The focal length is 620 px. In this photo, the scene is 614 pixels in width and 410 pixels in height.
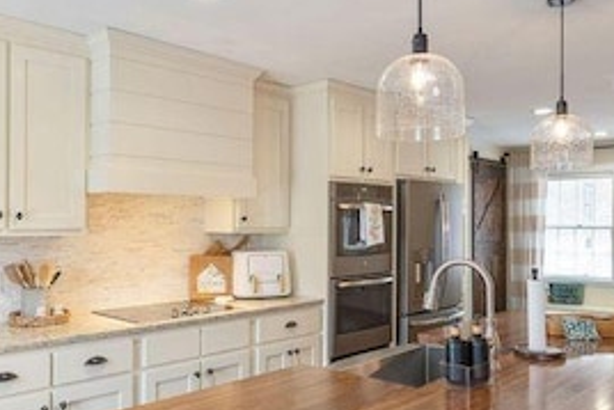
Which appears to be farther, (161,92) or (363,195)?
(363,195)

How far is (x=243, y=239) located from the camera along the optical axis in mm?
4258

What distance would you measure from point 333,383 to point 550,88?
309 cm

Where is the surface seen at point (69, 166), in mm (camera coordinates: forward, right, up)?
(3033, -1172, 188)

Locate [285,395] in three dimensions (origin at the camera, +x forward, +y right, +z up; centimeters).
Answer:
(182, -7, -56)

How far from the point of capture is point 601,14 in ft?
9.23

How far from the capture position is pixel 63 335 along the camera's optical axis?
269 centimetres

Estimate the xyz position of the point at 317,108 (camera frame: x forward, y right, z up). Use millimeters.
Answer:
(4013, 58, 613)

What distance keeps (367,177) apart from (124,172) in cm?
171

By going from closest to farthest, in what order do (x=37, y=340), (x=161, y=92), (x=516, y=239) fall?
1. (x=37, y=340)
2. (x=161, y=92)
3. (x=516, y=239)

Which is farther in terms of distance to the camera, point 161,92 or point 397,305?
point 397,305

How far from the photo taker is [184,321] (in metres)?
3.14

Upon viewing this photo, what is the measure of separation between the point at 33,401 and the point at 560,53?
311 centimetres

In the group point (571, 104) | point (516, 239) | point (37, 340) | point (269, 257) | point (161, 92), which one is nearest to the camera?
point (37, 340)

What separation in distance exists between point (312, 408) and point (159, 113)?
6.66 ft

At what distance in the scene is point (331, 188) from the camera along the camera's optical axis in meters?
3.92

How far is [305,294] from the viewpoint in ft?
13.1

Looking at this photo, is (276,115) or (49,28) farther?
(276,115)

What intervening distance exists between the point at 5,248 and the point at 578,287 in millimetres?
5910

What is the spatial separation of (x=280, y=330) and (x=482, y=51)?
1.93 m

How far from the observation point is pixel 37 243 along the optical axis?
3.21 meters

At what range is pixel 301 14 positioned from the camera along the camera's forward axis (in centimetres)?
279

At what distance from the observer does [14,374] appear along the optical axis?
2509 millimetres
